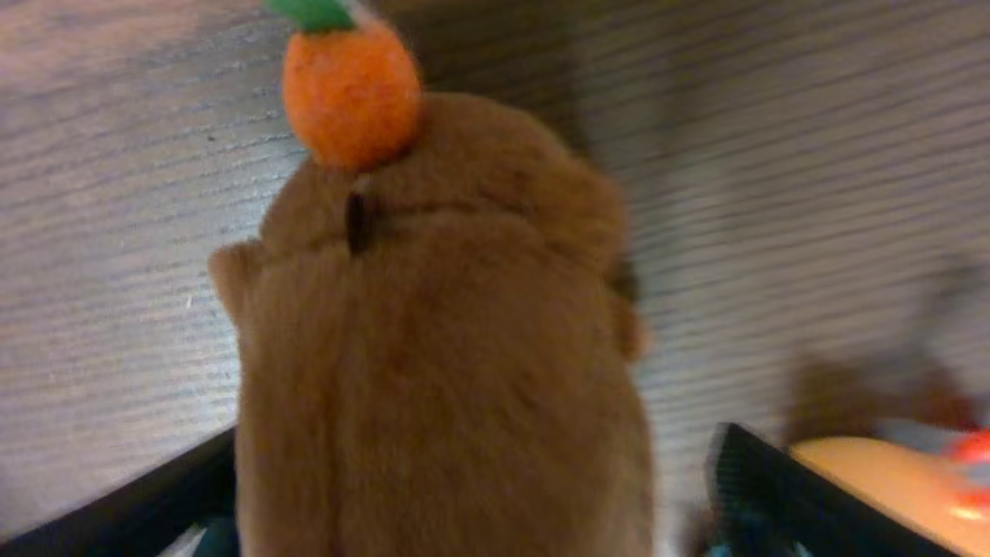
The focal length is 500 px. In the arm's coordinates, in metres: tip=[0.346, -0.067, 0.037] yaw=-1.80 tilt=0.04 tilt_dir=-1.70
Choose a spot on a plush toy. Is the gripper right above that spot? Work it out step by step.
Plush toy: pixel (444, 432)
Spot straight below the gripper: (483, 326)
Offset right in the image ≈ -0.007 m
Offset up in the image ≈ 0.028 m, ignoring height (the point only appears below the landing spot because of the viewpoint)
Image right, in the arm's axes = (cos(yaw), sin(yaw)) = (cos(-1.80), sin(-1.80)) = (-0.227, -0.974)
Image up, in the arm's axes = (-sin(yaw), cos(yaw)) = (0.974, -0.227)
Move = offset right · image right + offset up · image up = -0.007 · (-0.227, -0.974) + 0.028 · (0.974, -0.227) = (0.029, 0.000) m
New position = tip + move = (0.346, -0.067) + (0.029, 0.000) = (0.375, -0.067) m
Length of the move = √(0.029² + 0.000²) = 0.029 m
Lined up (within 0.02 m)? 0.029 ≥ 0.02, so no
